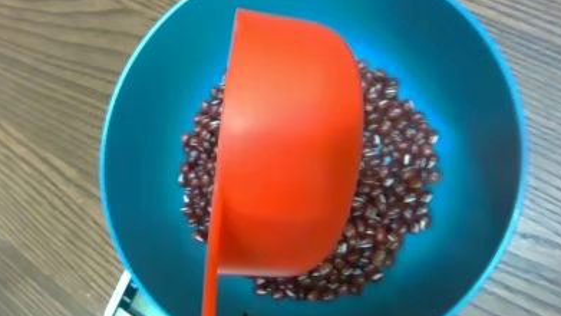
What depth does the camera see the spot at (x=287, y=134) at?
approximately 0.106 m
Distance between the spot at (x=178, y=303) and the spot at (x=287, y=134) please
approximately 0.119 m
The spot at (x=141, y=71) is how far from the camera?
approximately 0.208 m
